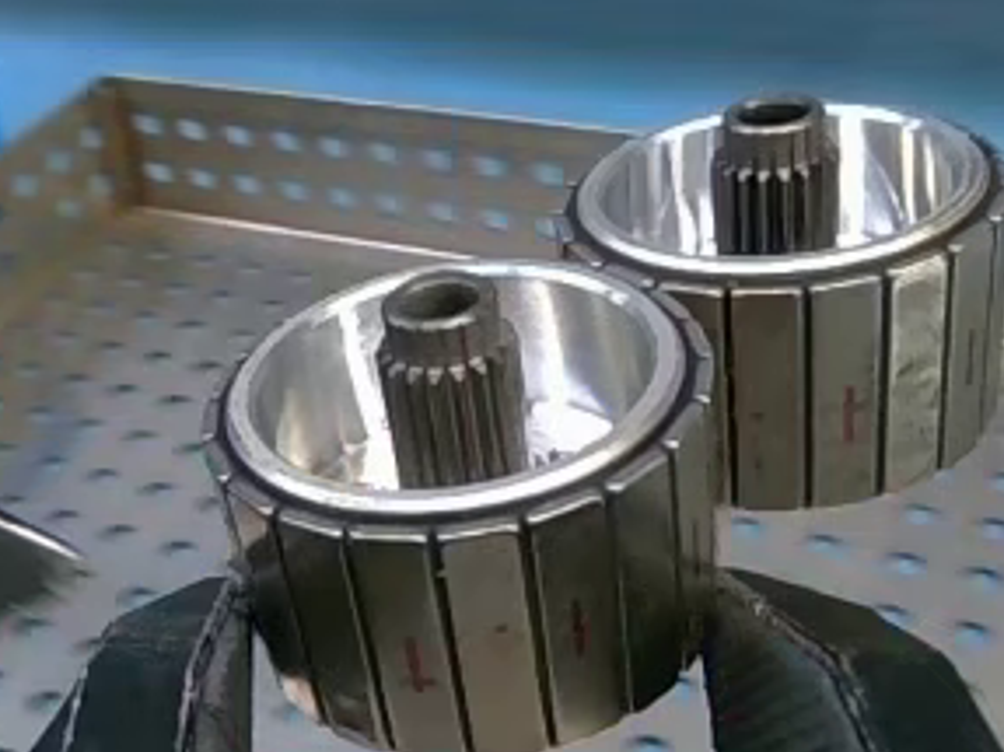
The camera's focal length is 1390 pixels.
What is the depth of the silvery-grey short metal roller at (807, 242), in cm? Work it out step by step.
Physical span ≈ 3.4 cm
Opposite edges: (724, 113), (951, 463)
Span in pixels = sqrt((951 - 724)^2 + (463 - 113)^2) = 417 px
Distance = focal length * physical span / span in pixels = 1390 * 3.4 / 417 = 11.3 cm
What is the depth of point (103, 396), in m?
0.322
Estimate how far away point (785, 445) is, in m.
0.113
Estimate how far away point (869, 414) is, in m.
0.109
